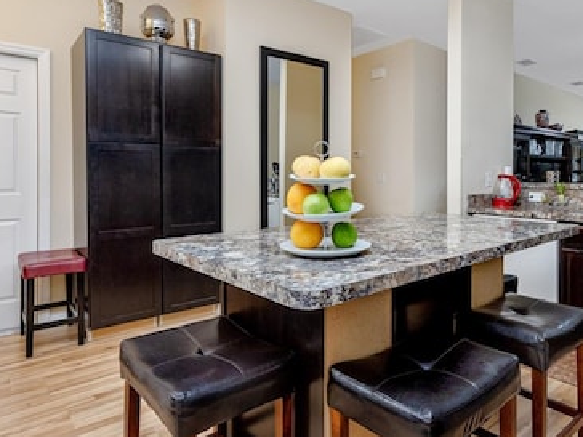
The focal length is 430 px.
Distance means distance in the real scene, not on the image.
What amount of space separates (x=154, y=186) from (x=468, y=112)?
243cm

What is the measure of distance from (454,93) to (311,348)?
255 centimetres

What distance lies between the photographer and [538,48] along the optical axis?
488 centimetres

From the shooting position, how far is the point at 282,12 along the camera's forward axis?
148 inches

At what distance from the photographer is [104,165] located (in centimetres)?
313

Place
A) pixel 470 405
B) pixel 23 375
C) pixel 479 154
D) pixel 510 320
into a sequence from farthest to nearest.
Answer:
pixel 479 154
pixel 23 375
pixel 510 320
pixel 470 405

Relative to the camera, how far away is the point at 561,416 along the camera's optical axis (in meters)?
2.00

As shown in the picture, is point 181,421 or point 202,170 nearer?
point 181,421

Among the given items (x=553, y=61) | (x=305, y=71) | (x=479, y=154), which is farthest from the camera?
(x=553, y=61)

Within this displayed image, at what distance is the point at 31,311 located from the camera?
2999mm

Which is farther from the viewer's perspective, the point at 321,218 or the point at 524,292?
the point at 524,292

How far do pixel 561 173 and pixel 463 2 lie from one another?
4693mm

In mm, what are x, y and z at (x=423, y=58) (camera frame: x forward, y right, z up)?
(5005, 1632, 1964)

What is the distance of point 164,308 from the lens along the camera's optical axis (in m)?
3.48

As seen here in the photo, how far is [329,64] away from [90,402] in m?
3.26

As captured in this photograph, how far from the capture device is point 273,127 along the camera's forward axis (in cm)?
382

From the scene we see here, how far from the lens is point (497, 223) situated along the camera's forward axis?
1.97 metres

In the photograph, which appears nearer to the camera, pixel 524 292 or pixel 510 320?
pixel 510 320

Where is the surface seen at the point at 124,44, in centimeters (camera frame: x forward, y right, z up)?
(313, -115, 123)

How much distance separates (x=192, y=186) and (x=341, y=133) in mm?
1579

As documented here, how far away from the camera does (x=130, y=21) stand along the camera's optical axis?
146 inches

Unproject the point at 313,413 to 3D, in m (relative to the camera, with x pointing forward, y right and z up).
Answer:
(1.31, 0.07, -0.57)

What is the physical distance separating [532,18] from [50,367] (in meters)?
4.94
